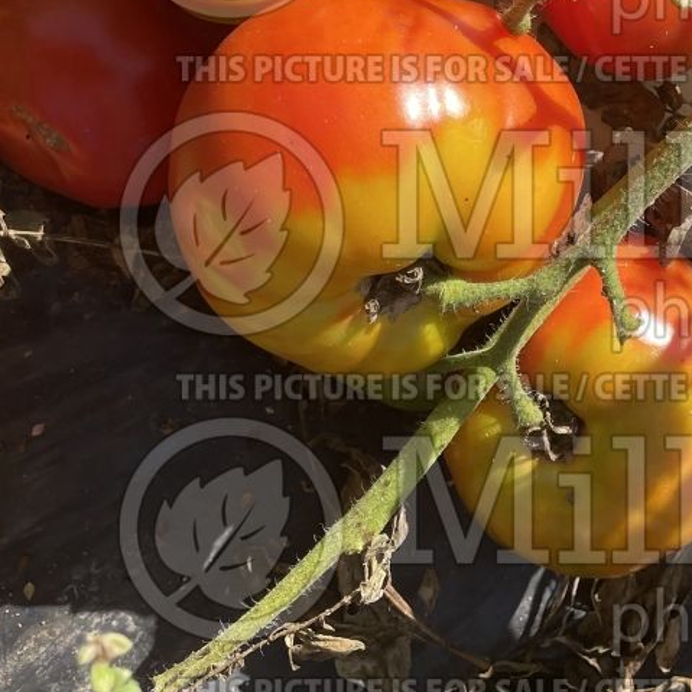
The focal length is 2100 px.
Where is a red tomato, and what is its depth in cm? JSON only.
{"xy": [370, 171], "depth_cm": 44.6}
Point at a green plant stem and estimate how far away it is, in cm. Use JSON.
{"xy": [507, 344], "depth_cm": 44.3}
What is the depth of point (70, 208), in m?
0.511
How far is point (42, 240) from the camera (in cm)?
49.8
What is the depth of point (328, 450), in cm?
52.3
